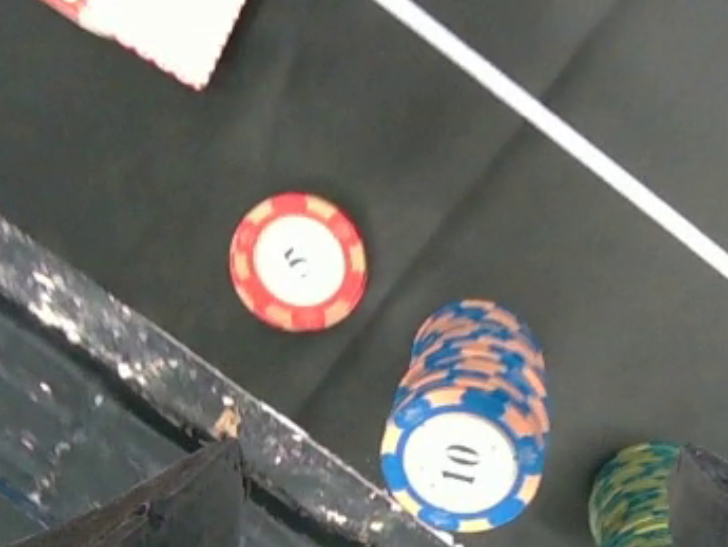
How far away does the spot at (543, 197) sit from the point where this was shot in centimeters? Tell me briefly.
=> About 24.3 centimeters.
Taking the spot at (665, 151) as the reference, how far behind it is the spot at (28, 512) in depth in centimeters? Tell me briefly.
=> The gap is 9.2 centimeters.
what is distance of the spot at (309, 26) to the camera
Use centimeters. Tell me briefly.
=> 24.6 centimeters or so.
What's the distance from my viewpoint to the spot at (24, 146) in centimeters? Tell me briefly.
=> It's 27.8 centimeters away.
